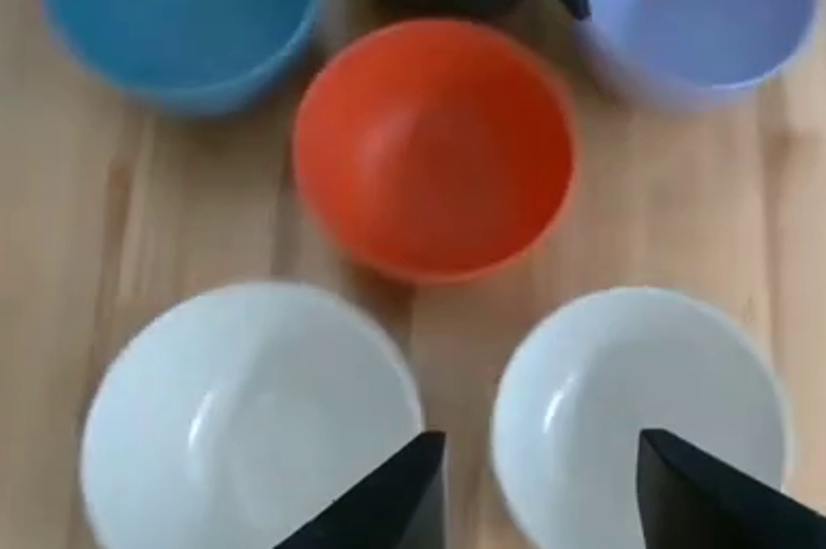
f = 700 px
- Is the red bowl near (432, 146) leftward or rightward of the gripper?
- Left
